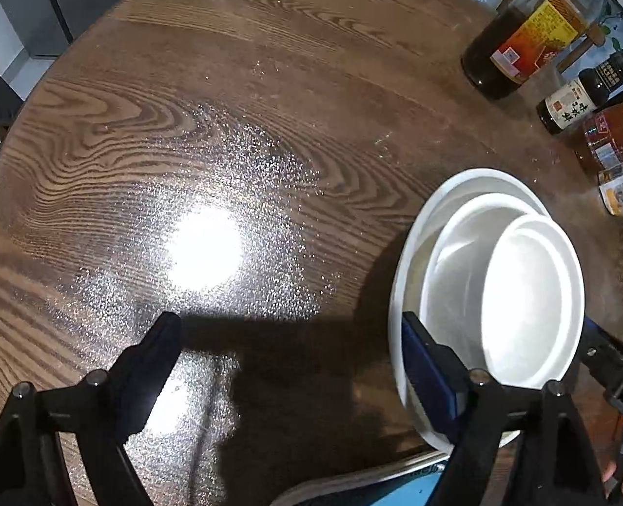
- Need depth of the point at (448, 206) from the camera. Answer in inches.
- 4.9 in
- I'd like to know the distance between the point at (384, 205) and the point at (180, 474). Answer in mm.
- 197 mm
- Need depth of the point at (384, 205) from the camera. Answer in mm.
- 174 mm
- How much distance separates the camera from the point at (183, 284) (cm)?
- 13.9 cm
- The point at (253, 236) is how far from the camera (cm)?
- 15.2 cm
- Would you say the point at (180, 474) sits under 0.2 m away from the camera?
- yes
